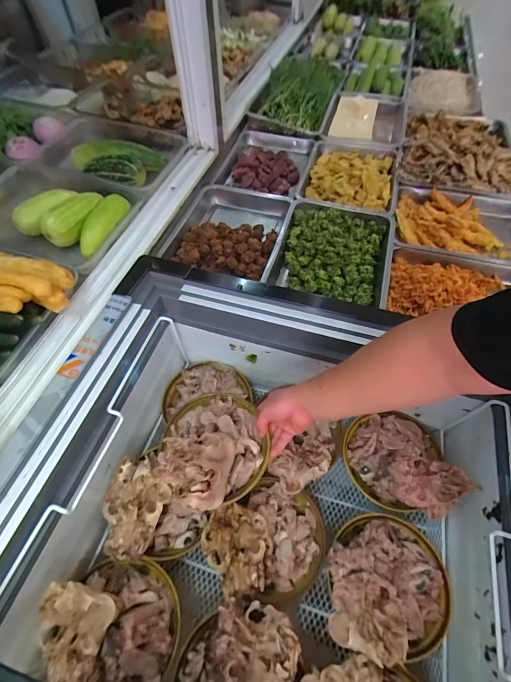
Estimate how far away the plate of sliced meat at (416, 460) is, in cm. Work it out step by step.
Edges: (356, 418), (445, 516)
True size ≈ 25.6 cm
Apparent size = √((445 - 356)² + (516 - 418)²) = 132 px
Focal length ≈ 330 px
Depth = focal length · true size / apparent size = 330 · 25.6 / 132 = 64.0 cm
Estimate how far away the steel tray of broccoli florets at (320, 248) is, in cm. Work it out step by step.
Edges: (280, 244), (384, 265)
True size ≈ 25.3 cm
Apparent size = √((384 - 280)² + (265 - 244)²) = 106 px
Depth = focal length · true size / apparent size = 330 · 25.3 / 106 = 78.8 cm
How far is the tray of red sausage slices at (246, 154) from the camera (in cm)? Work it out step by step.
Edges: (227, 155), (306, 169)
True size ≈ 23.8 cm
Apparent size = √((306 - 227)² + (169 - 155)²) = 80 px
Depth = focal length · true size / apparent size = 330 · 23.8 / 80 = 98.2 cm
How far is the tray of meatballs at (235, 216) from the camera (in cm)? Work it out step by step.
Edges: (164, 239), (272, 265)
True size ≈ 27.8 cm
Apparent size = √((272 - 164)² + (265 - 239)²) = 111 px
Depth = focal length · true size / apparent size = 330 · 27.8 / 111 = 82.6 cm
